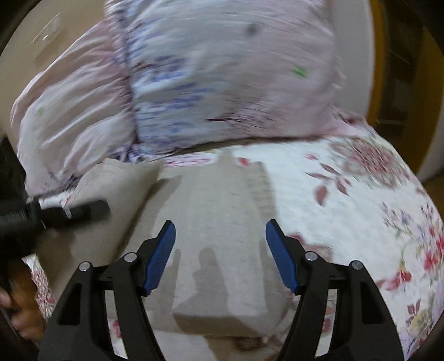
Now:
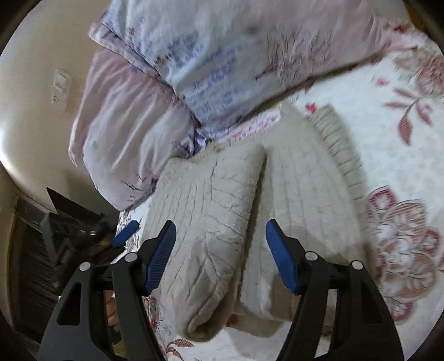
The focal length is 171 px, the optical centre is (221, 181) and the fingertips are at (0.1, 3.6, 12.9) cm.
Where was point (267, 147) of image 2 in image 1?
[196, 181]
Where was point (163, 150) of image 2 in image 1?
[97, 150]
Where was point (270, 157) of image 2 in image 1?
[198, 189]
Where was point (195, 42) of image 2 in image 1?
[179, 67]
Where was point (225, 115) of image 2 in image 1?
[167, 142]
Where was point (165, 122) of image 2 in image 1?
[111, 124]
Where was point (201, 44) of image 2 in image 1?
[183, 71]
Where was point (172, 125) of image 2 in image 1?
[115, 129]
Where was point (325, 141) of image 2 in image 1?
[251, 188]
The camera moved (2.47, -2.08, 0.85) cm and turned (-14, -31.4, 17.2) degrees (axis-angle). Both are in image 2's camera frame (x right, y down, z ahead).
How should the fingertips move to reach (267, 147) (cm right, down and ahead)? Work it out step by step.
In image 1: (196, 181)
Lens distortion: too large to triangulate
Depth by eye ~ 19.5 cm
Right of the camera ~ 5.5 cm
Down from the camera ~ -4.1 cm
From the fingertips = (right, down, depth) - fingertips = (5.5, -4.1, 19.5) - (0.1, 3.6, 12.9) = (5.4, -7.7, 6.6) cm
Would the fingertips close on that exact spot? no
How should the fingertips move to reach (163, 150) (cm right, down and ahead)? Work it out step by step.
In image 1: (97, 150)
Lens distortion: too large to triangulate
Depth by eye ~ 32.3 cm
Right of the camera ~ -11.5 cm
Down from the camera ~ -6.3 cm
From the fingertips = (right, down, depth) - fingertips = (-11.5, -6.3, 32.3) - (0.1, 3.6, 12.9) = (-11.6, -9.9, 19.4) cm
Would the fingertips close on that exact spot? no
